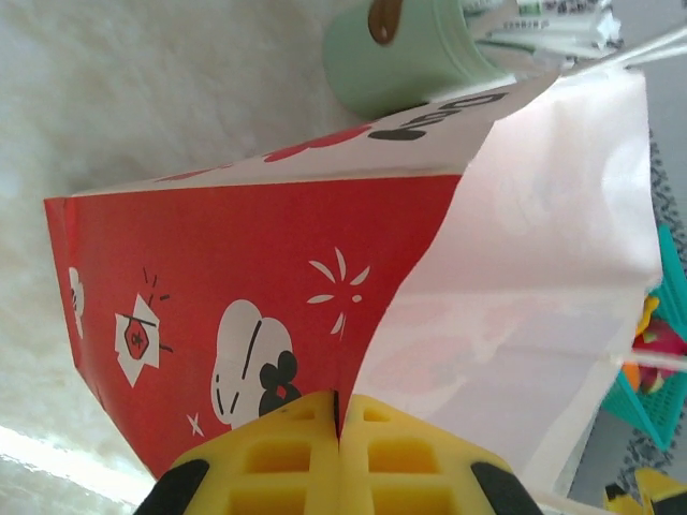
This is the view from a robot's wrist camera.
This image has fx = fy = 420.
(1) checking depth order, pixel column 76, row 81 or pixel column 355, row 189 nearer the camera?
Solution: pixel column 355, row 189
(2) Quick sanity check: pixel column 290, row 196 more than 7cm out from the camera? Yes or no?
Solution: Yes.
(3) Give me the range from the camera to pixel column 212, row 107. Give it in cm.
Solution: 34
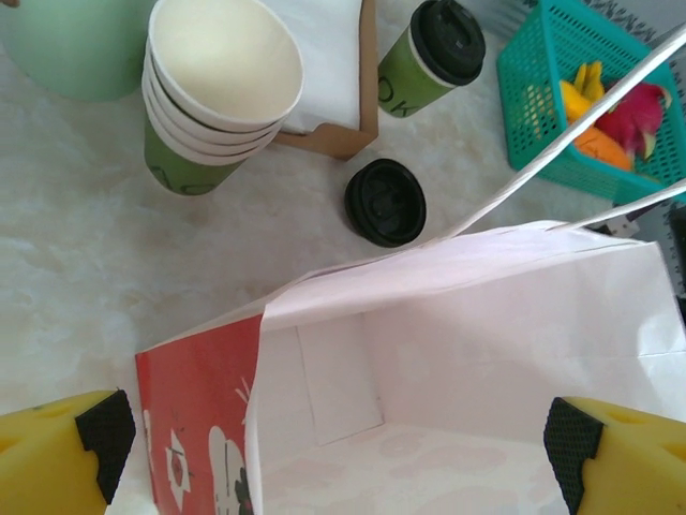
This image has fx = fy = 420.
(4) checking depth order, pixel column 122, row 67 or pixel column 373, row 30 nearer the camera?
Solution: pixel column 122, row 67
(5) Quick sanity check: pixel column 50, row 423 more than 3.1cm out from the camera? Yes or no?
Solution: Yes.
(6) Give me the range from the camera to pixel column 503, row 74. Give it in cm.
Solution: 62
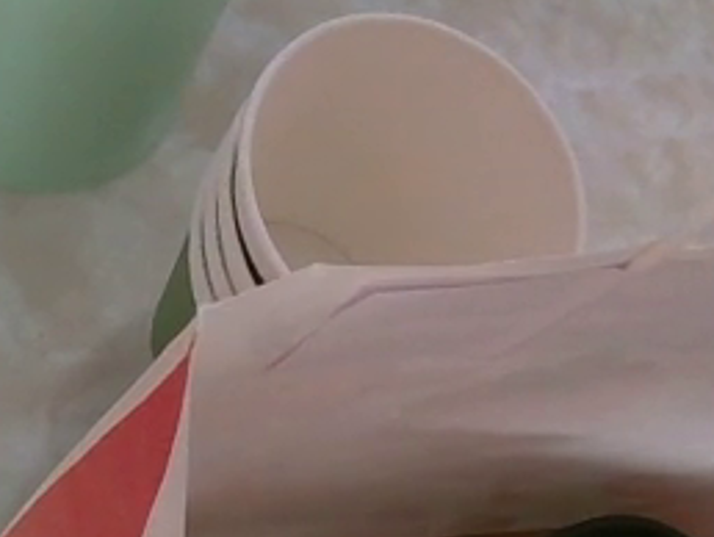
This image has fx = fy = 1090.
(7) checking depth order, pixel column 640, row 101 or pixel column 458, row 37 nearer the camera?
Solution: pixel column 458, row 37
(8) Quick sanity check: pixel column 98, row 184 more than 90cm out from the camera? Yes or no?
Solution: No.
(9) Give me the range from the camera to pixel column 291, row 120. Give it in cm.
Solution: 29
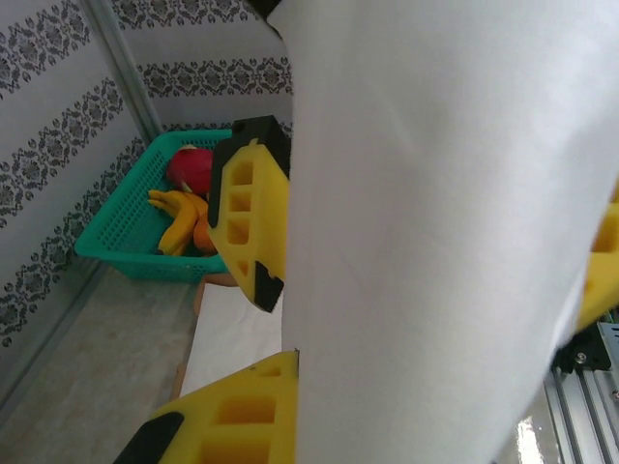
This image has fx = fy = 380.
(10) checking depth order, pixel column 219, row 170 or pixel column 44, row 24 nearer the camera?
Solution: pixel column 219, row 170
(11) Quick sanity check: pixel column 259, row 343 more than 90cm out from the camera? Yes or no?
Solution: No.
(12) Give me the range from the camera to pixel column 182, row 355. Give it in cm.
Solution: 56
